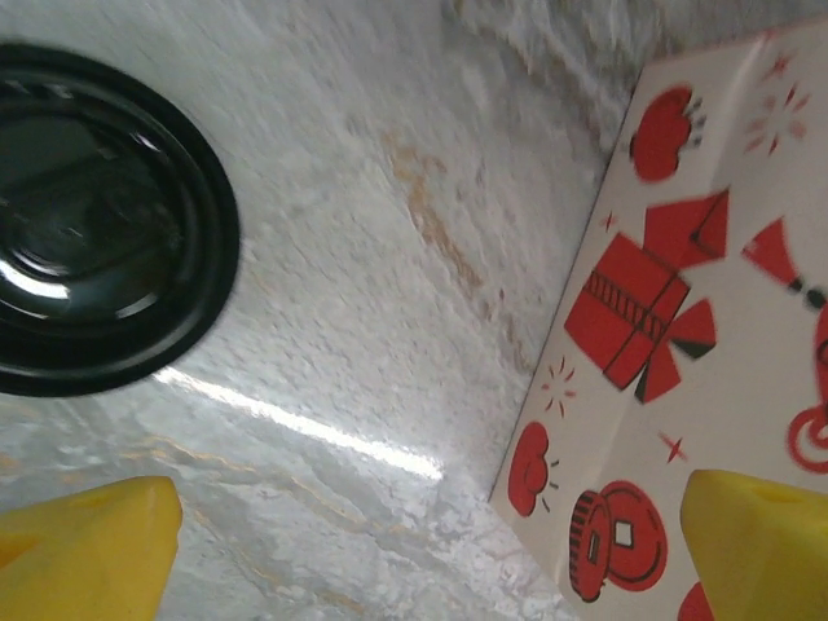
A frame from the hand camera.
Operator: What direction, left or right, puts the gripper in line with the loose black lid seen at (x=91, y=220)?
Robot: Left
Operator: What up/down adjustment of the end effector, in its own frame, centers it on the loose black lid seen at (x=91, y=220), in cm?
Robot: 3.3 cm up
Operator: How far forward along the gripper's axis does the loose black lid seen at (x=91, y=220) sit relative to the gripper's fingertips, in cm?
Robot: 7.2 cm
